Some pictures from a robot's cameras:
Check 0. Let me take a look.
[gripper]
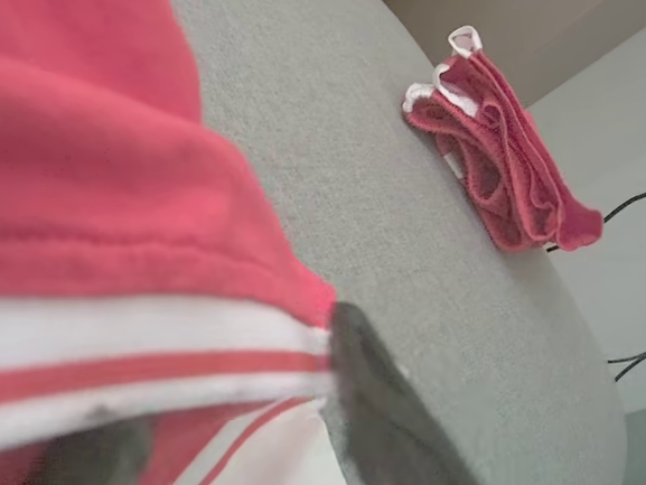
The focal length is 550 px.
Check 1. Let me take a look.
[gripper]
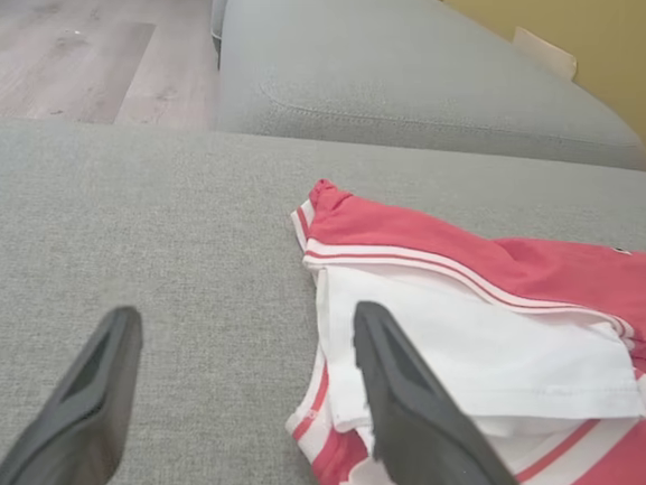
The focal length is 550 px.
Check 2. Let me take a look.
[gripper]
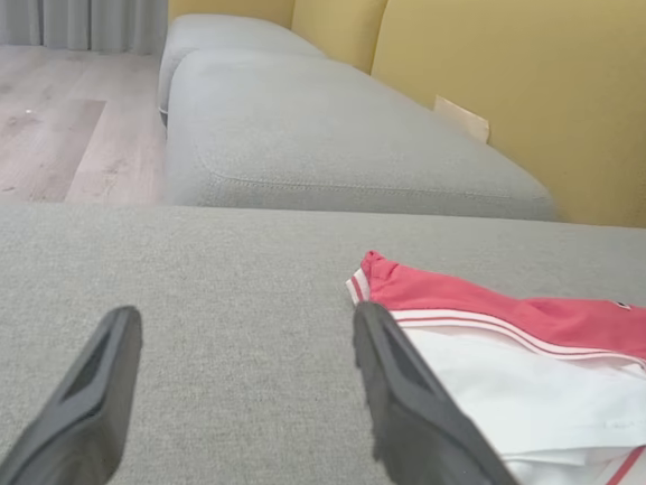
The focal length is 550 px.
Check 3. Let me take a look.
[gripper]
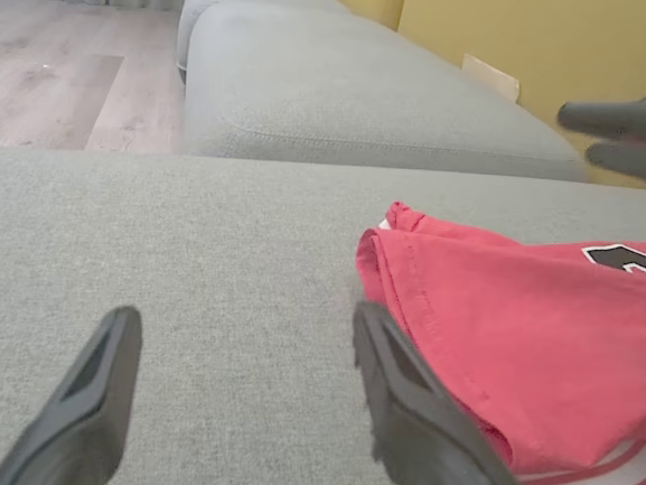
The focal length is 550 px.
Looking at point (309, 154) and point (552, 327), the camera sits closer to point (552, 327).
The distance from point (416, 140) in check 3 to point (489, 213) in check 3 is 13 in.
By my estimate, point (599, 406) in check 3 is 9 in from the camera.
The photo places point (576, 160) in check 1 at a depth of 30 in.
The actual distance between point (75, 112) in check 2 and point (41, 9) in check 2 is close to 68 in.
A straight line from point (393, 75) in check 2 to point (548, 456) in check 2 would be 57 in long.
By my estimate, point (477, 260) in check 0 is 14 in from the camera.
